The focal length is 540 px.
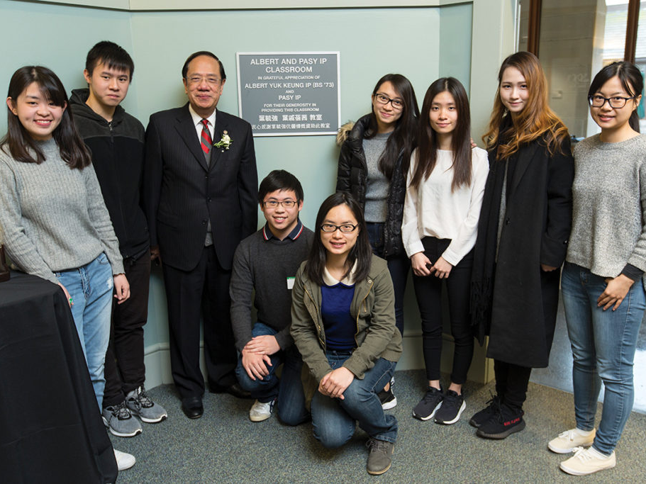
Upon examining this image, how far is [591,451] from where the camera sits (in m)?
2.15

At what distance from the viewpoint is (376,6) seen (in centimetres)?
274

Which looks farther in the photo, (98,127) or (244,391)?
(244,391)

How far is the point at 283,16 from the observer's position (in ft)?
8.97

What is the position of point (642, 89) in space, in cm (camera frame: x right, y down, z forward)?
(112, -54, 187)

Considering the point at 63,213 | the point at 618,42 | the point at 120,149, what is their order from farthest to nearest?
1. the point at 618,42
2. the point at 120,149
3. the point at 63,213

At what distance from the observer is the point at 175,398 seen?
2836 millimetres

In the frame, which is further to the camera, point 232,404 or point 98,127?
point 232,404

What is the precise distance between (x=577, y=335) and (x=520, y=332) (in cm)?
22

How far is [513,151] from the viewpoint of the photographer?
2.15 metres

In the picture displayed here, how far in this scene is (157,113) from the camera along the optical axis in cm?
248

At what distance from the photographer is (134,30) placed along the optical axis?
106 inches

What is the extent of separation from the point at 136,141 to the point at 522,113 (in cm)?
164

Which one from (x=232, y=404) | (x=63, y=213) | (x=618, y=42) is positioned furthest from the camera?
(x=618, y=42)

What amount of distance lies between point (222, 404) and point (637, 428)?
1.97m

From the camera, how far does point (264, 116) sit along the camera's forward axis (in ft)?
9.23

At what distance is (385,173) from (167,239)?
1063 mm

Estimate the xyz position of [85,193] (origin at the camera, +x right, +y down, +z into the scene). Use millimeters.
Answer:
(-887, -183, 2042)

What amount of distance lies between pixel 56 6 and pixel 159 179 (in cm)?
86

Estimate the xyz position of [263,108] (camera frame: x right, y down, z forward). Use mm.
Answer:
(-308, -690, 2805)

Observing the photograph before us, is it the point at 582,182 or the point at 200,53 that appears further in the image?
the point at 200,53

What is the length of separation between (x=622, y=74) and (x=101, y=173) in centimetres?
201

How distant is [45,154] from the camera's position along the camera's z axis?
1.94 metres
